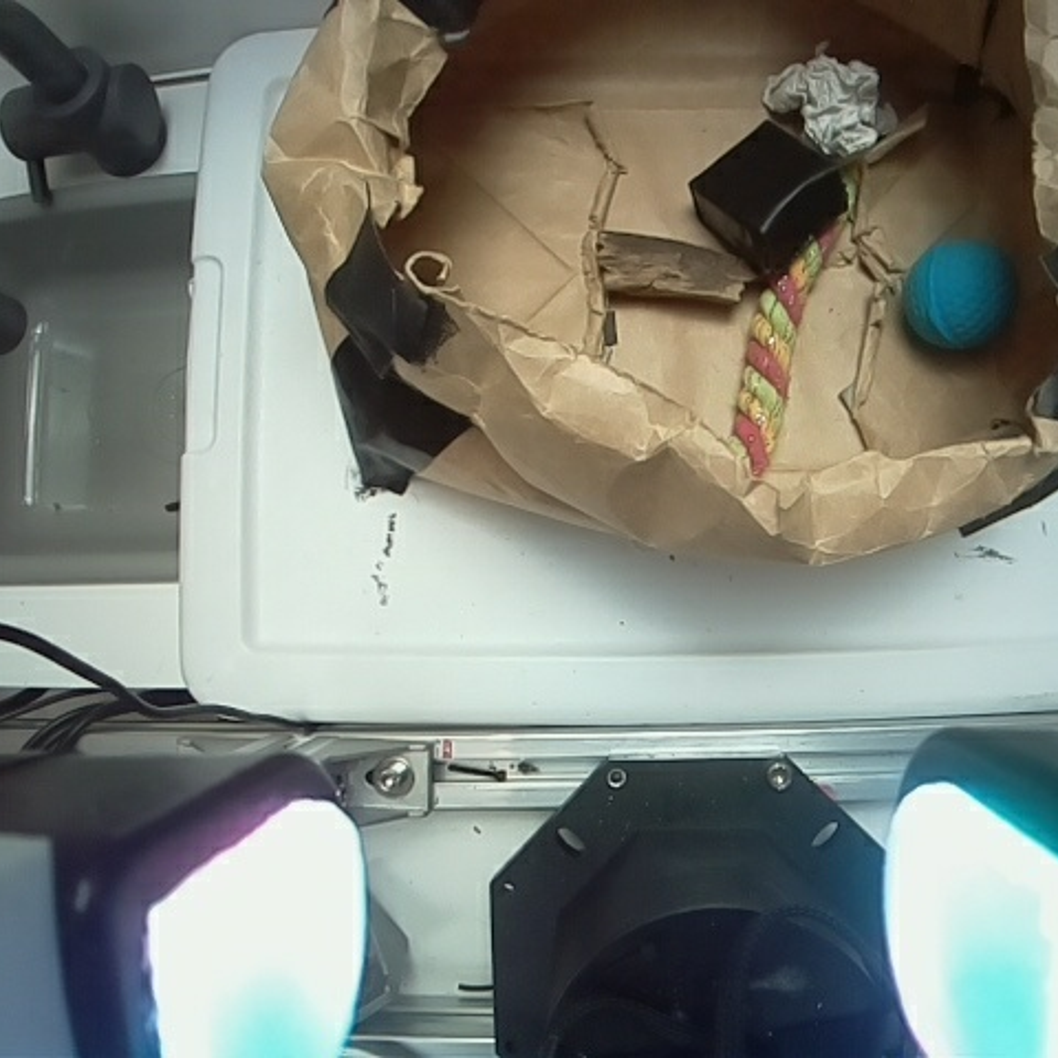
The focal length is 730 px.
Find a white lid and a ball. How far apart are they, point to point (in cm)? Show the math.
White lid: pixel (704, 618), depth ≈ 28.0 cm
Ball: pixel (962, 292), depth ≈ 25.9 cm
Difference in the image plane ≈ 15.1 cm
Depth difference = 28.0 - 25.9 = 2.1 cm
Distance = √(difference in the image plane² + depth difference²) = √(15.1² + 2.1²) = 15.2 cm
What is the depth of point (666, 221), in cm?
28.9
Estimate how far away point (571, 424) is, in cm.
17.3
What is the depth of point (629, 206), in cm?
29.0
